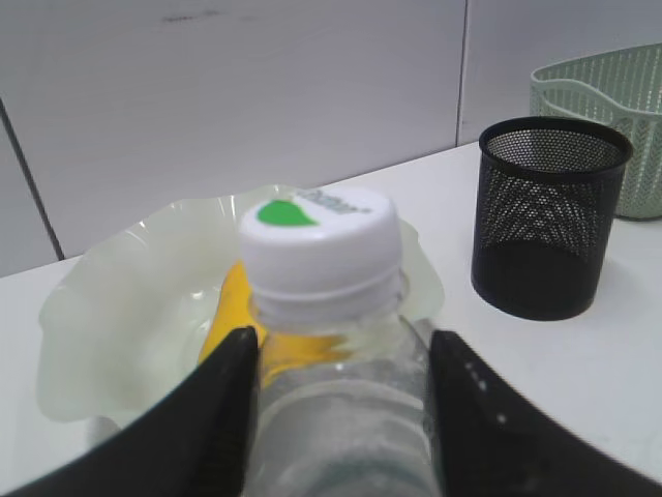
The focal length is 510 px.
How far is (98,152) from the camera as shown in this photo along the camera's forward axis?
1.284ft

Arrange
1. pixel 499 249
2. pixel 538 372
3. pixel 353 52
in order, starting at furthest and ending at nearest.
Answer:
pixel 353 52 > pixel 499 249 > pixel 538 372

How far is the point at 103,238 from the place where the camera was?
0.42m

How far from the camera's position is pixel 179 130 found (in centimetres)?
41.1

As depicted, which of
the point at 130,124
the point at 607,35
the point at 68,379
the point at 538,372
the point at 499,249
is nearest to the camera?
the point at 68,379

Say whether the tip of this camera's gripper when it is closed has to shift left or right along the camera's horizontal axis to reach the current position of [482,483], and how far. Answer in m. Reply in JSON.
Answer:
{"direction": "right", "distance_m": 0.021}

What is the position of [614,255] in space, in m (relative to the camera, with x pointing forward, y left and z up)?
(0.359, -0.199, -0.018)

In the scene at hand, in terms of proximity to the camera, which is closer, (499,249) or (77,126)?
(499,249)

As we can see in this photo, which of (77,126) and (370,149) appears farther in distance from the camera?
(370,149)

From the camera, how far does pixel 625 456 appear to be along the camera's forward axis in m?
0.23

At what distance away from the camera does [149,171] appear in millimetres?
415

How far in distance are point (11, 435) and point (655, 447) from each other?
1.041 feet

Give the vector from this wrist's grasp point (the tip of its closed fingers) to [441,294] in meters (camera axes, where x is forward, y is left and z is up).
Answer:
(0.136, -0.053, 0.003)

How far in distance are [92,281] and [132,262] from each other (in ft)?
0.10

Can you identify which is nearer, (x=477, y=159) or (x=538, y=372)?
(x=538, y=372)

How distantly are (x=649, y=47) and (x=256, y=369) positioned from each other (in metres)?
0.55

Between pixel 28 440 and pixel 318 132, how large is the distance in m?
0.32

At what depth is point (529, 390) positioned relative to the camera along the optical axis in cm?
26.7

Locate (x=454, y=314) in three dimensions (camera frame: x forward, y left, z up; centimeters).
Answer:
(32.0, -7.8, -5.3)

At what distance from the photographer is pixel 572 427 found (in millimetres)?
247

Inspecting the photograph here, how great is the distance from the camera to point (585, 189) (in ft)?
0.88

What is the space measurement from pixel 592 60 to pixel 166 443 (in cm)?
52.4

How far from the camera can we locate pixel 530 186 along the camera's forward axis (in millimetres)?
272

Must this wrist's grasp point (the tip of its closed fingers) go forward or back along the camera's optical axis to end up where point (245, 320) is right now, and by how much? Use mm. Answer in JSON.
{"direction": "forward", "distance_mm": 136}

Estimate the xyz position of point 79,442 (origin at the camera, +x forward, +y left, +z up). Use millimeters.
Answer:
(261, 128, -108)

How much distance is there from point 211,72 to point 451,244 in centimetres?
23.0

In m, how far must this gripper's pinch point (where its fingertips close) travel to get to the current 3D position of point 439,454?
0.03
